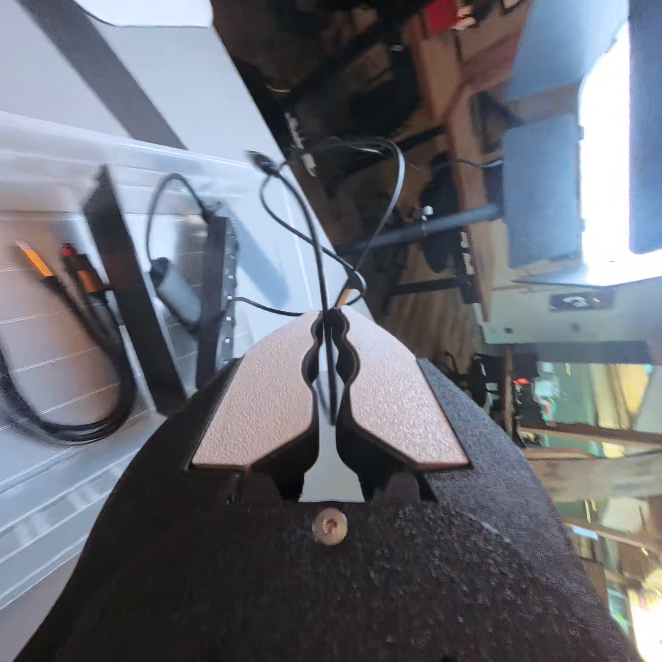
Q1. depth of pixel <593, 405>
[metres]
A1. About 4.42 m from the camera.

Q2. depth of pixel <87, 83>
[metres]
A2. About 0.24 m from the camera.

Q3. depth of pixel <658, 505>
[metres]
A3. About 3.93 m from the camera.

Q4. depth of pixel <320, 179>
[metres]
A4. About 1.65 m from the camera.

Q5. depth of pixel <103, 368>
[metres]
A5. About 0.24 m from the camera.

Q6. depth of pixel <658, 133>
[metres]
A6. About 0.14 m from the camera.

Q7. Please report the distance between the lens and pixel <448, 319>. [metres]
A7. About 3.82 m from the camera.

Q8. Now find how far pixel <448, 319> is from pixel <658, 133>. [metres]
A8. About 3.96 m apart.

